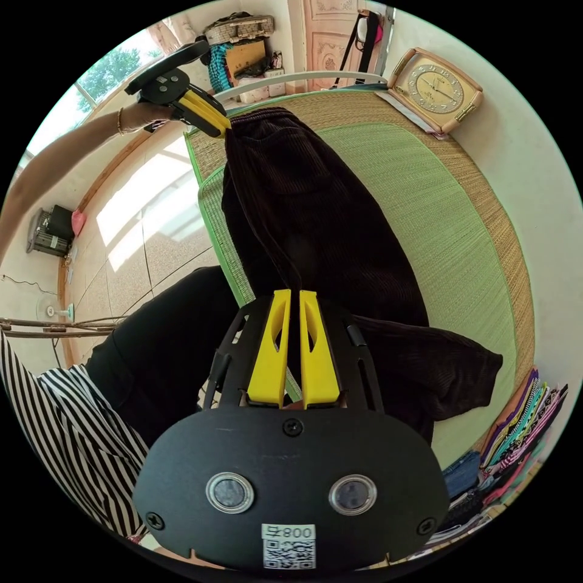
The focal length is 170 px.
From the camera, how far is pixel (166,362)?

About 0.216 m

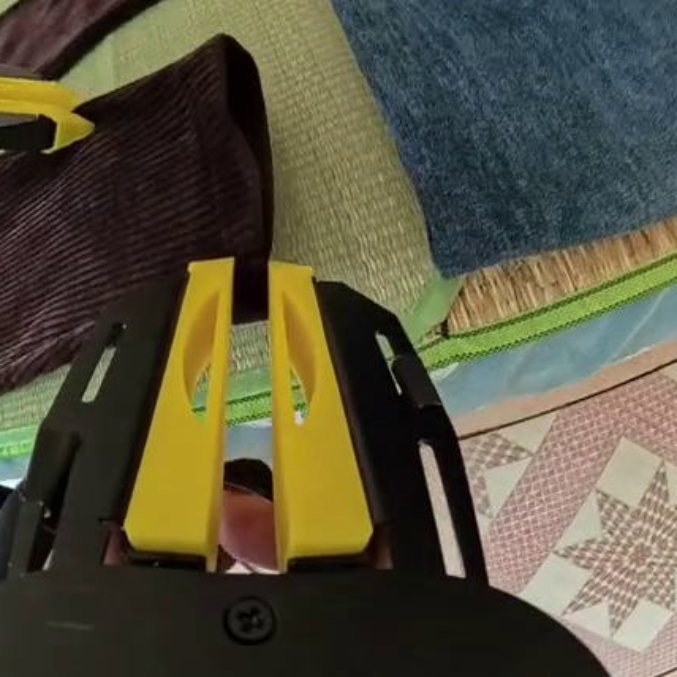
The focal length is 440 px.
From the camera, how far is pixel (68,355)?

About 0.236 m

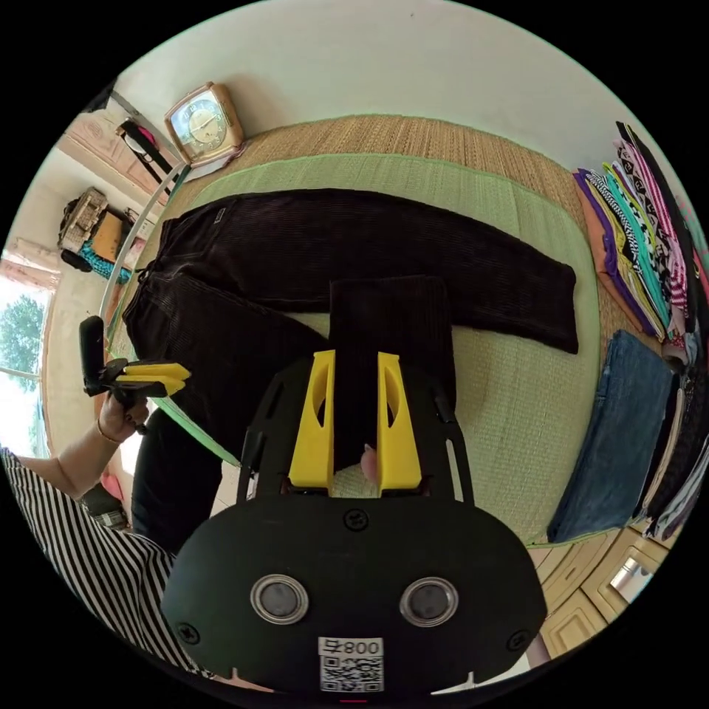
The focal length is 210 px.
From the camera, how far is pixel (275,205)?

About 0.335 m

